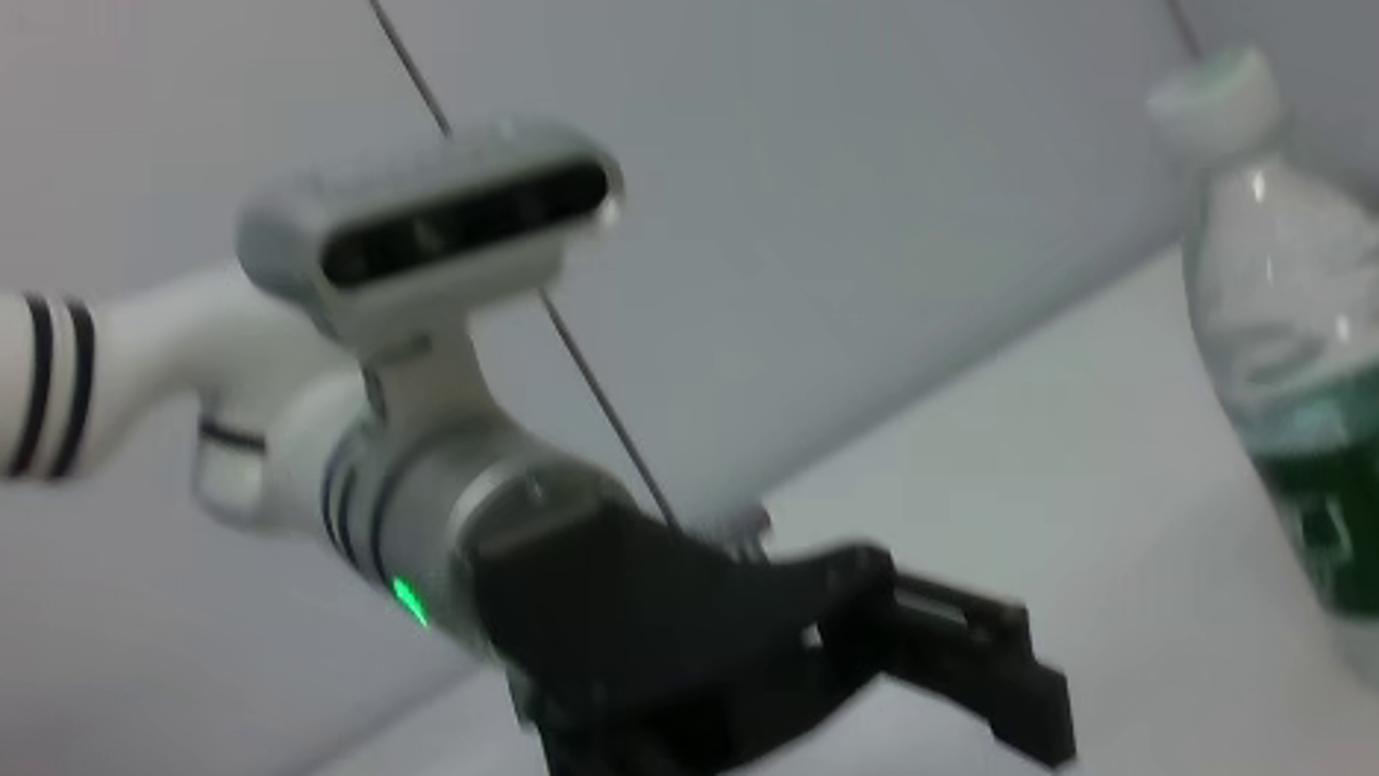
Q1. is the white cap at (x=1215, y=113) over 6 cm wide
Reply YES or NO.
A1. NO

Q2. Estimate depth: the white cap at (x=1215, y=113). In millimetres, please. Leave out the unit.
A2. 442

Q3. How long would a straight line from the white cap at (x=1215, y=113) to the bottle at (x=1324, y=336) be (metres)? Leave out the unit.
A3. 0.062

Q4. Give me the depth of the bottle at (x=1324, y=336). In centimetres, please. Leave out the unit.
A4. 44.5

